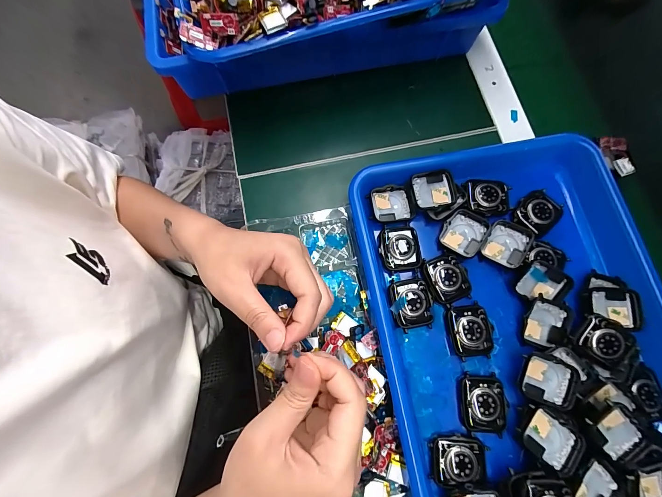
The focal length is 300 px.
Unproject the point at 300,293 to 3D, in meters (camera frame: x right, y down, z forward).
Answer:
(-0.020, 0.030, 0.198)

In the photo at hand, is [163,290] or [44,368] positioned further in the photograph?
[163,290]

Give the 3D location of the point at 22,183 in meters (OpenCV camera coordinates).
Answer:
(-0.192, -0.041, 0.187)

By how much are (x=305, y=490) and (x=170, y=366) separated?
0.204 meters

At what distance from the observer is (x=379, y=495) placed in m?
0.242

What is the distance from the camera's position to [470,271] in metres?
0.281

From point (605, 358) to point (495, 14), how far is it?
0.353m

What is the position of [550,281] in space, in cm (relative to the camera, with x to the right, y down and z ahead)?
(20.0, 3.0, 27.4)

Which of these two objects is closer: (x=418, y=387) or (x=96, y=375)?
(x=96, y=375)

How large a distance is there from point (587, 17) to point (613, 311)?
166.7cm

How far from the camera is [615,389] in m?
0.245

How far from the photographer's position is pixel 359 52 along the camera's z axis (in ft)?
1.068

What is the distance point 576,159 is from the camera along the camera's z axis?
0.996 feet

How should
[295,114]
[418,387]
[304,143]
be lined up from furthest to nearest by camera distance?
[304,143]
[295,114]
[418,387]

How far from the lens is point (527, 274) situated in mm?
270

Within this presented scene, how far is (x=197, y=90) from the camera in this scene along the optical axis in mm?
345

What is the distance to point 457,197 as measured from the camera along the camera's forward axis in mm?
292

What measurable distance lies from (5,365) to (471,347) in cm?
31.3

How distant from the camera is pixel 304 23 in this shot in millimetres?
256

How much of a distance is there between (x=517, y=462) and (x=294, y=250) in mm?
249

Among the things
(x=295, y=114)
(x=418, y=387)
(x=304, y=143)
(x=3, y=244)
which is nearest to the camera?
(x=3, y=244)

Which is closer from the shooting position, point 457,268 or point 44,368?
point 44,368

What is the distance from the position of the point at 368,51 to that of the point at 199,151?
2.641ft
